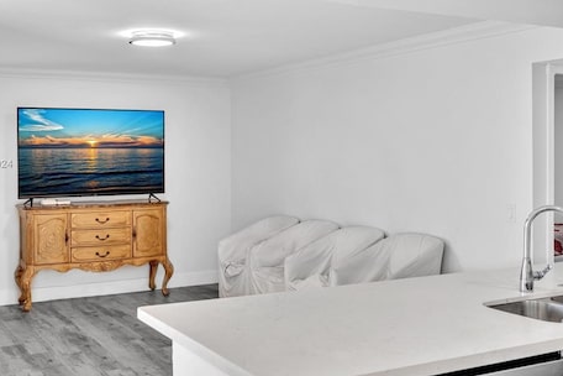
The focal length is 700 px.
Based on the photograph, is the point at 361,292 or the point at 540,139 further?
the point at 540,139

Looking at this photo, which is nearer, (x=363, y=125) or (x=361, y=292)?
(x=361, y=292)

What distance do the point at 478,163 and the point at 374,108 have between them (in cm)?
122

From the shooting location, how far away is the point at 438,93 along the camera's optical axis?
5.17 meters

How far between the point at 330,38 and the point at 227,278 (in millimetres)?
2680

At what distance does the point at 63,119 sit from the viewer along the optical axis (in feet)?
23.3

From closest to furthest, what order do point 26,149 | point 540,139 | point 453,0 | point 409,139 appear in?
point 453,0, point 540,139, point 409,139, point 26,149

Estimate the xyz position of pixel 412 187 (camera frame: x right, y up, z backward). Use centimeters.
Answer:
(101, 1, -545)

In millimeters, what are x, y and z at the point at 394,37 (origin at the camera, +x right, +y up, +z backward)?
(844, 1123, -5256)

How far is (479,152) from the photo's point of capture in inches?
191

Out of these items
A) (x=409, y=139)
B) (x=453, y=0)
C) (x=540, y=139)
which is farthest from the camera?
(x=409, y=139)

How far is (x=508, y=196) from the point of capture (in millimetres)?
4655

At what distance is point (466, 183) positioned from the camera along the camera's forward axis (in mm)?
4976

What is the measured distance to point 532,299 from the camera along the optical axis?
2970 millimetres

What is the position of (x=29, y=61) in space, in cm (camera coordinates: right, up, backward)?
(-235, 118, -640)

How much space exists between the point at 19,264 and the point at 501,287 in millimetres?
5310

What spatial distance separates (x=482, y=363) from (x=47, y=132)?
5824 millimetres

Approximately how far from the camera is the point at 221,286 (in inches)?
273

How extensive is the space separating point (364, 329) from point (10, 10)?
9.81 feet

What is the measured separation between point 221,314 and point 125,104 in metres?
5.36

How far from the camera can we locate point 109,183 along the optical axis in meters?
7.37

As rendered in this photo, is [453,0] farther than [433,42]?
No

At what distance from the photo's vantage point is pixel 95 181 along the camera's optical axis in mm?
7291
